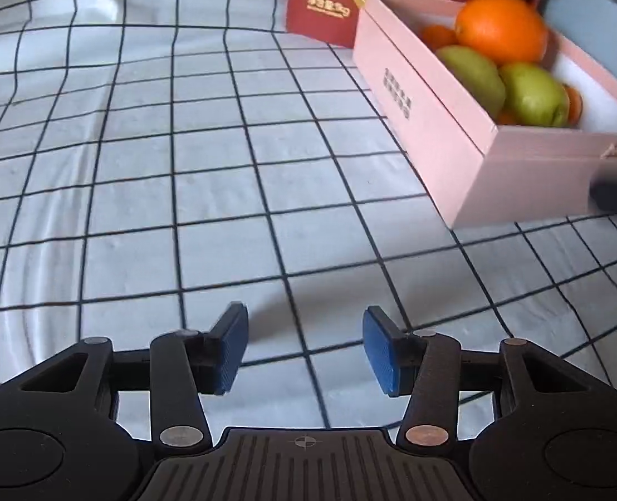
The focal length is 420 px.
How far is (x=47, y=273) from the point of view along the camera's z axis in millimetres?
201

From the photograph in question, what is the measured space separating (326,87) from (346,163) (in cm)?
8.8

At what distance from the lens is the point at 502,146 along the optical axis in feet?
0.61

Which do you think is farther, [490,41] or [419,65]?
[490,41]

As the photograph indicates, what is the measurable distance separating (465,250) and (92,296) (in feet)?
0.70

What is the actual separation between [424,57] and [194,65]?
19.9 cm

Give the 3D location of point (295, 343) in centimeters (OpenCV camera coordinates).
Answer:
(-0.6, 4.5, 19.7)

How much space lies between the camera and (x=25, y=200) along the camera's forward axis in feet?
0.74

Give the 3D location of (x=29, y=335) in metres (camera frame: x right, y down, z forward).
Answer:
(-0.145, 0.048, 0.179)

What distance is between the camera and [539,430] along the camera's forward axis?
0.06 m

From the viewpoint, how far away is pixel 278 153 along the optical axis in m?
0.27

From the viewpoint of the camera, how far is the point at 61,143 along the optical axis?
0.845 ft

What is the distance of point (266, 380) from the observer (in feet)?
0.61

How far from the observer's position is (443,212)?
9.55 inches

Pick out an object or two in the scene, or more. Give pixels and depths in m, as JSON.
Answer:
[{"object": "cloth", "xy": [169, 159], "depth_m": 0.257}, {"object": "box", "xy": [420, 98], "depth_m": 0.239}]

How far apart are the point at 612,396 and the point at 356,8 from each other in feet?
1.19

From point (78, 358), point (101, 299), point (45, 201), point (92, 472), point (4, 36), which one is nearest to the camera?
point (92, 472)

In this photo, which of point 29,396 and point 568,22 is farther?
point 568,22
